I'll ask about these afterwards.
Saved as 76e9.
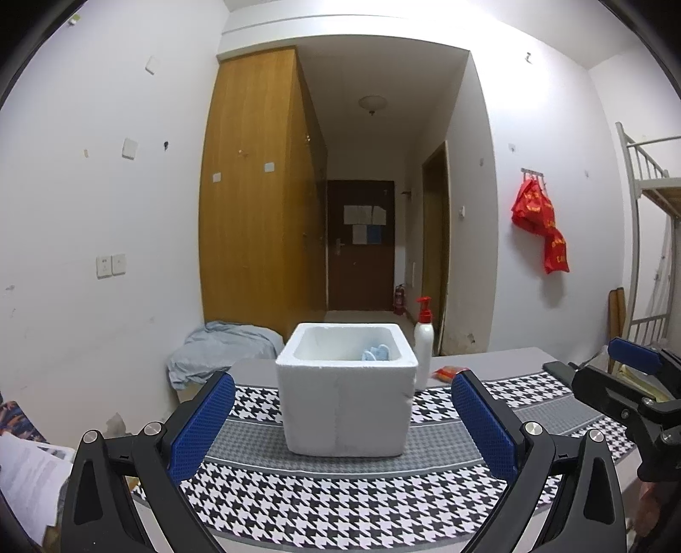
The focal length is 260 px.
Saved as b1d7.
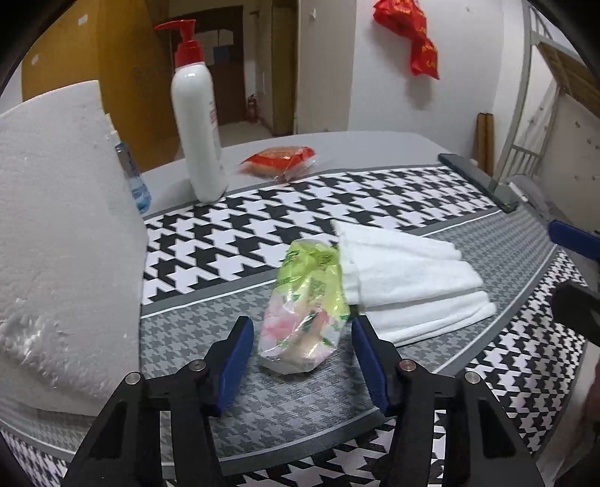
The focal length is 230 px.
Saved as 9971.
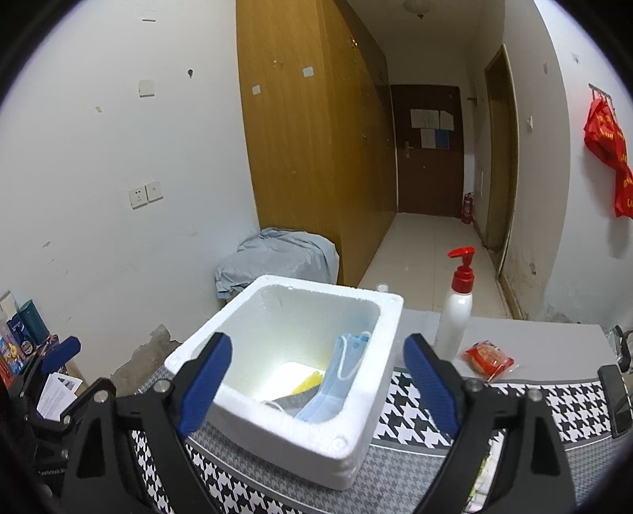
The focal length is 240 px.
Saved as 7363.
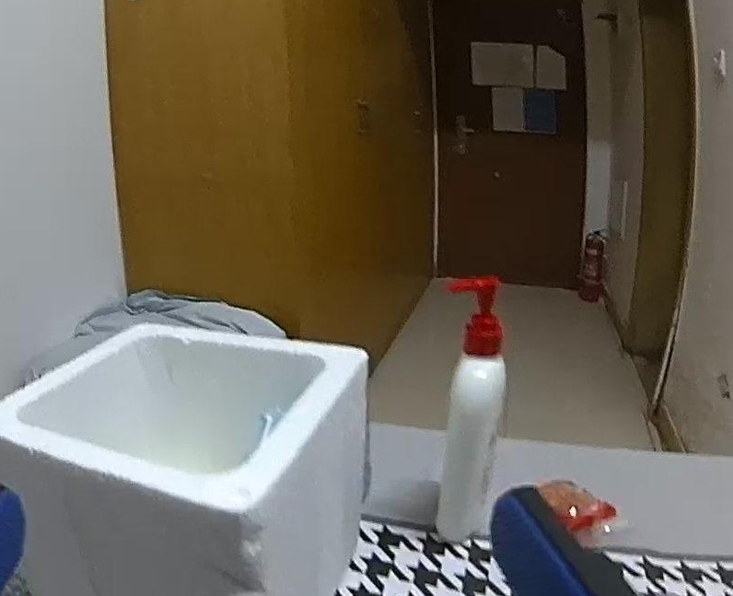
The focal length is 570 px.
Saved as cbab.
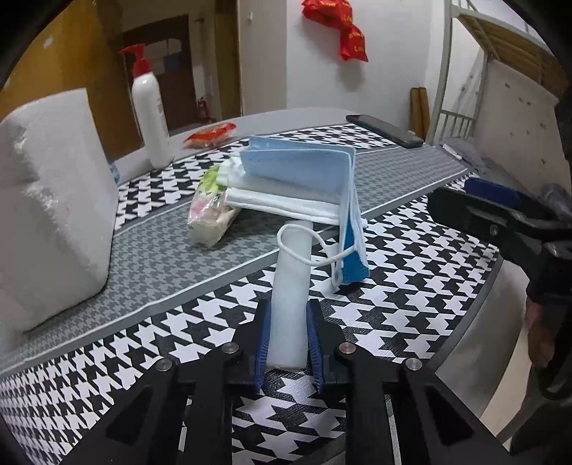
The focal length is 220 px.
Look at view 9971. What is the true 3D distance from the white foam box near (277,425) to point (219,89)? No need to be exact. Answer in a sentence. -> From the white foam box near (277,425) to point (219,89) it is 157 cm.
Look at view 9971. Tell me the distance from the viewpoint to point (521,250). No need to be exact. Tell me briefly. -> Point (521,250) lies at roughly 127 cm from the camera.
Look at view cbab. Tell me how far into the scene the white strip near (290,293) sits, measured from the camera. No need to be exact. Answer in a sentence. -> From where the picture was taken, the white strip near (290,293) is about 13 cm away.
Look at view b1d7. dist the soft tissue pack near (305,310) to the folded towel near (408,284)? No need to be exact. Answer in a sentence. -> The distance of the soft tissue pack near (305,310) from the folded towel near (408,284) is about 7 cm.
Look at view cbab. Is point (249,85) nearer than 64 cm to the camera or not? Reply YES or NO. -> NO
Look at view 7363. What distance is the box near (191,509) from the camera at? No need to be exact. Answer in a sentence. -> The box near (191,509) appears at a camera distance of 21 cm.
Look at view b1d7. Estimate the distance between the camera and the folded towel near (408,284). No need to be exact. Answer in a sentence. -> The camera sees the folded towel near (408,284) at a depth of 13 cm.
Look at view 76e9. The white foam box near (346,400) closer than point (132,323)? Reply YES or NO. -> YES
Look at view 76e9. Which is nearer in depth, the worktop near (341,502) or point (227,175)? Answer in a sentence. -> Of the worktop near (341,502) and point (227,175), the shallower in depth is the worktop near (341,502).
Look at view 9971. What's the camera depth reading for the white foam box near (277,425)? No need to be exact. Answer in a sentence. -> The distance from the camera to the white foam box near (277,425) is 13 cm.
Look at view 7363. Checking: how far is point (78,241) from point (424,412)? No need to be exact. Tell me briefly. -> The distance of point (78,241) from point (424,412) is about 139 cm.
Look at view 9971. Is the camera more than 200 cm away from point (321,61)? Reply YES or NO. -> NO
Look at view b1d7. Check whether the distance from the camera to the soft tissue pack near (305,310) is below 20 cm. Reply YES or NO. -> YES
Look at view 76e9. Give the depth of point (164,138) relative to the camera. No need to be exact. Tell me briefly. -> The camera is separated from point (164,138) by 95 cm.
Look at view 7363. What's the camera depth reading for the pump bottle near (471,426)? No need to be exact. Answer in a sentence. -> The range from the camera to the pump bottle near (471,426) is 38 cm.
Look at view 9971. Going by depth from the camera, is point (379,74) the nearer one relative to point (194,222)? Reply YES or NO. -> NO
